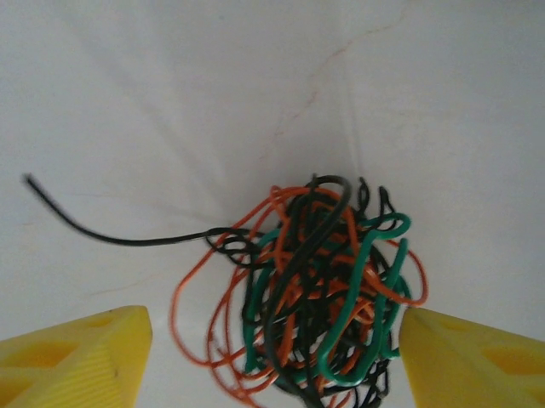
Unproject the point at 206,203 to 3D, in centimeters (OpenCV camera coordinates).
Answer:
(-2.8, 0.0, 14.7)

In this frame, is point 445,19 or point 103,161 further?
point 103,161

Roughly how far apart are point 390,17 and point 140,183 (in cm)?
12.4

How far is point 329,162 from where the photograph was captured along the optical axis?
0.139 meters

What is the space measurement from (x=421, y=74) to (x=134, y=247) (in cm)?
14.3

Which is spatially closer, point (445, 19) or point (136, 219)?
point (445, 19)

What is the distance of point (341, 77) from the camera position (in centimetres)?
13.3

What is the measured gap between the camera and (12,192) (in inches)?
6.19

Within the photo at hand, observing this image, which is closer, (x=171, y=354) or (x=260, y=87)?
(x=260, y=87)

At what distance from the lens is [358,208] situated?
0.451 feet

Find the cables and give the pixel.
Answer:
(319,294)

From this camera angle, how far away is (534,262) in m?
0.135

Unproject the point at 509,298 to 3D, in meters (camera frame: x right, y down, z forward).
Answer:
(0.099, 0.040, 0.138)

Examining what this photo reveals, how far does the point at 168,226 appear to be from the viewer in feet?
0.493

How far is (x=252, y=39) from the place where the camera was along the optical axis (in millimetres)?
135

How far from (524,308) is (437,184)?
64 mm

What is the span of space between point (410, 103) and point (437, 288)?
0.078m

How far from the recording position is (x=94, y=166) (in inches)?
5.92
